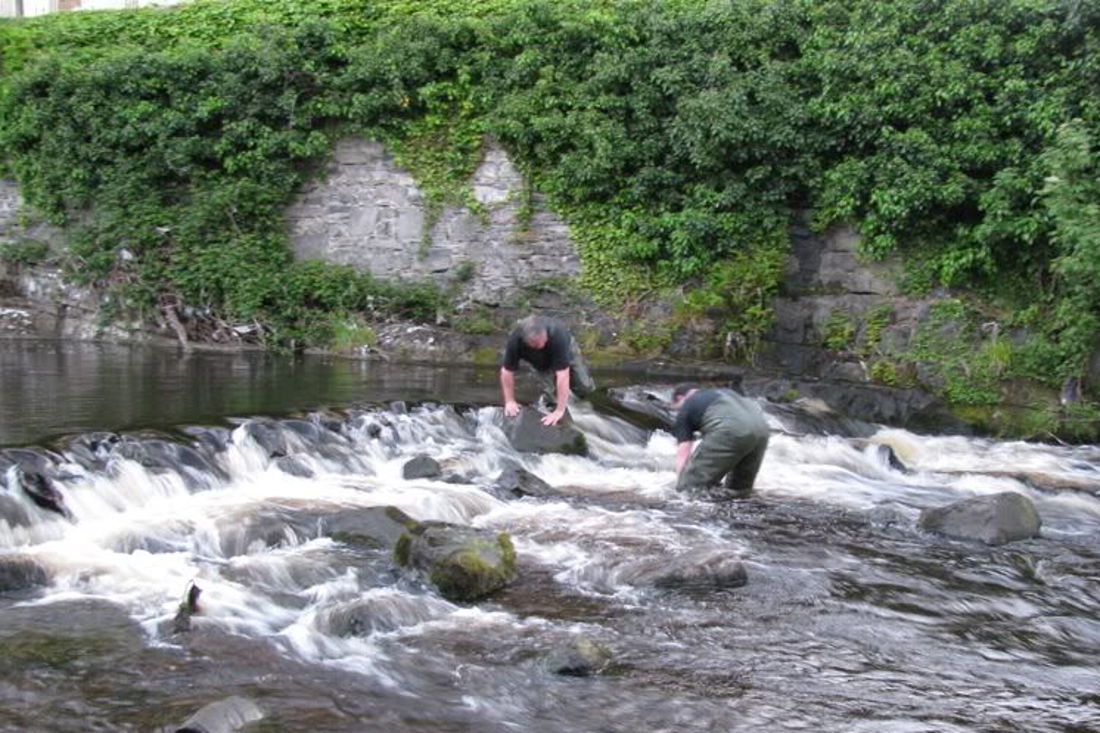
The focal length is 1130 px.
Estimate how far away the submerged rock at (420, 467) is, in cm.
1129.7
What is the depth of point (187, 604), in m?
6.914
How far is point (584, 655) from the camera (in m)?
6.246
